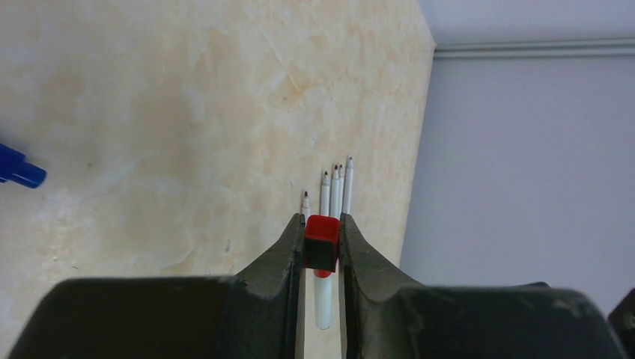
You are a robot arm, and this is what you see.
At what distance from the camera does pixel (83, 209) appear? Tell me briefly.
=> Measured from the camera, pixel (83, 209) is 6.2in away.
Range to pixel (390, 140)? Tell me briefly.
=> The estimated depth of pixel (390, 140) from the camera is 22.2in.
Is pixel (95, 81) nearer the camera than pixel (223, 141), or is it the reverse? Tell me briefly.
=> Of the two, pixel (95, 81) and pixel (223, 141), the one nearest the camera is pixel (95, 81).
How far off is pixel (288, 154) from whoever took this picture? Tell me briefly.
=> From the viewpoint of this photo, pixel (288, 154) is 12.0in away.
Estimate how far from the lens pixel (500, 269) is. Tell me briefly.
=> From where the picture was taken, pixel (500, 269) is about 28.8in away.
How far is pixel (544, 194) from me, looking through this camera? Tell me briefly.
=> The z-distance from the camera to pixel (544, 194) is 27.5in.
